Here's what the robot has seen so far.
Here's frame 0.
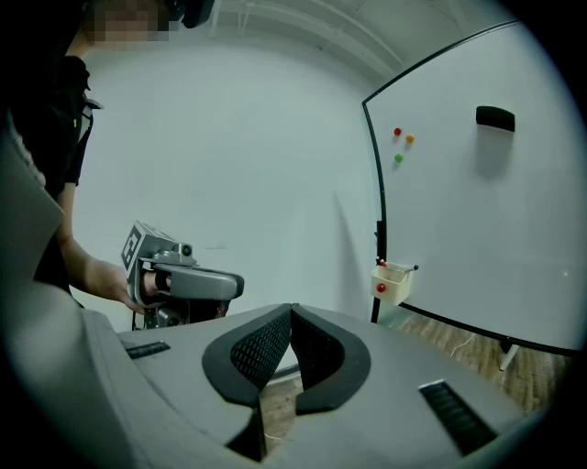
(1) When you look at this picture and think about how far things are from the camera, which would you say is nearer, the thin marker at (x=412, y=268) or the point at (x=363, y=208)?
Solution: The thin marker at (x=412, y=268).
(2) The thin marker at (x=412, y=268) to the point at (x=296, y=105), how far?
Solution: Around 124.4 cm.
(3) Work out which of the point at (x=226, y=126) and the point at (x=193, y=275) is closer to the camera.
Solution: The point at (x=193, y=275).
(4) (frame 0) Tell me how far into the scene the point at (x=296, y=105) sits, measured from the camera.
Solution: Around 84.3 cm.
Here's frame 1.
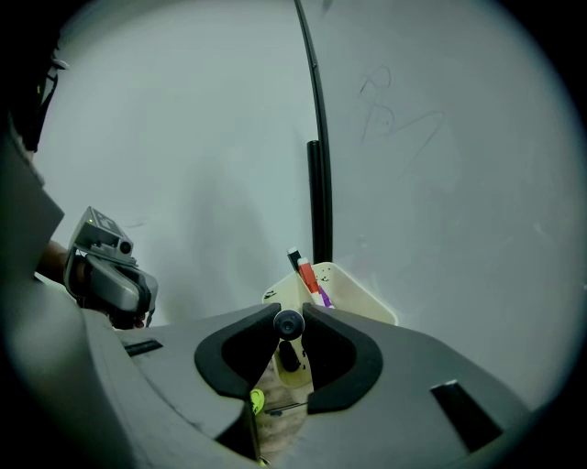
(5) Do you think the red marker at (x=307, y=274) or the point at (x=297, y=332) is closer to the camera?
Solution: The point at (x=297, y=332).
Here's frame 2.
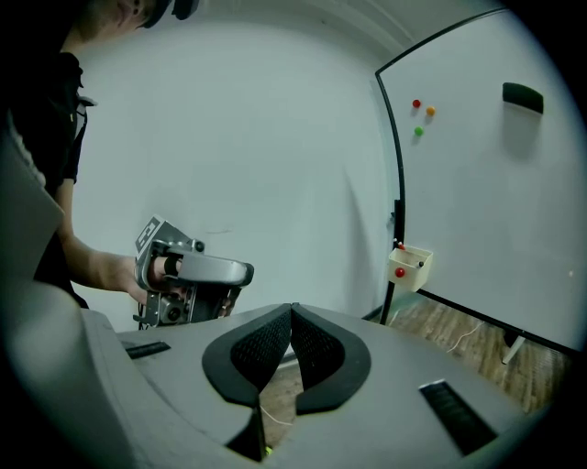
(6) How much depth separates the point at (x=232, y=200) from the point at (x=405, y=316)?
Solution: Around 48.7 cm.
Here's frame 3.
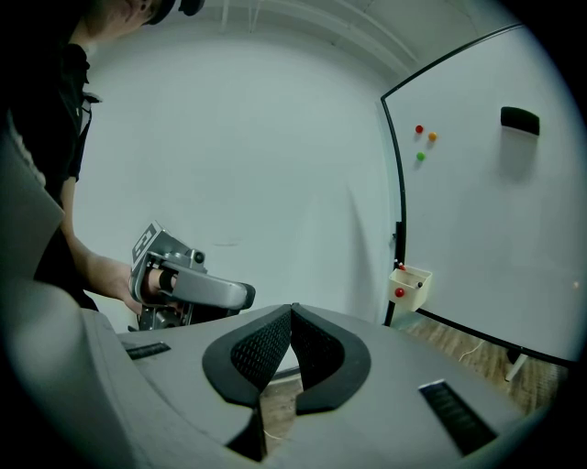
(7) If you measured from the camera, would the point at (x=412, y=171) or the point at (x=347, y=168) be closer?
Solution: The point at (x=412, y=171).
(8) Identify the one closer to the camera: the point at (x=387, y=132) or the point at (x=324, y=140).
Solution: The point at (x=324, y=140).
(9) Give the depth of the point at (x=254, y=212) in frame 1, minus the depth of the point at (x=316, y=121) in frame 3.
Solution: -23.7 cm.
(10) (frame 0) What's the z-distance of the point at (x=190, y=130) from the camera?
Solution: Around 57.4 cm.
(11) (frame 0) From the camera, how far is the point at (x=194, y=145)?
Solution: Around 59.3 cm.
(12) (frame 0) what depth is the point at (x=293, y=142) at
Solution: Around 82.8 cm.
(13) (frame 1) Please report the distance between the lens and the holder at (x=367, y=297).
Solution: Around 12.1 cm.
